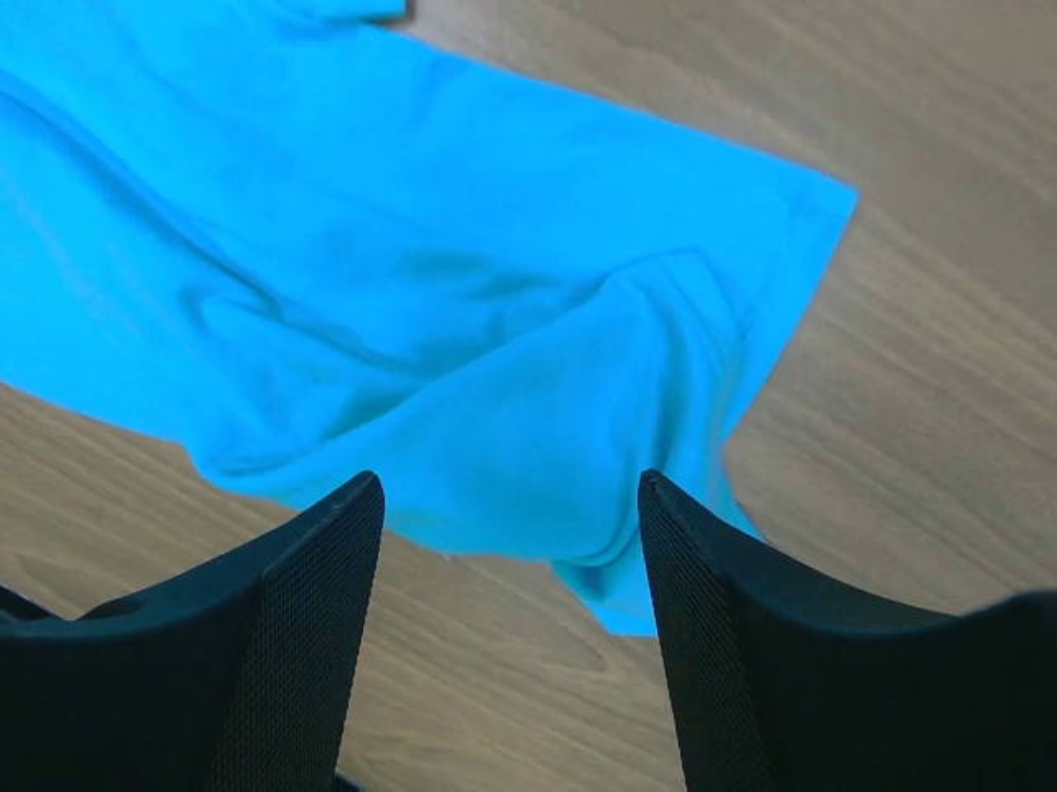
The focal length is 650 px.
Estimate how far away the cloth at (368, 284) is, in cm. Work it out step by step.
Physical size ≈ 16.1 cm
Edge pixels: (288, 504), (453, 57)
Apparent size = √((453 − 288)² + (504 − 57)²) = 476 px
Depth = focal length × physical size ÷ apparent size = 650 × 16.1 ÷ 476 = 22.0 cm
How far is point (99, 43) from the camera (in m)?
0.216
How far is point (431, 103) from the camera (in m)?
0.217
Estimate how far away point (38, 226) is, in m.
0.232
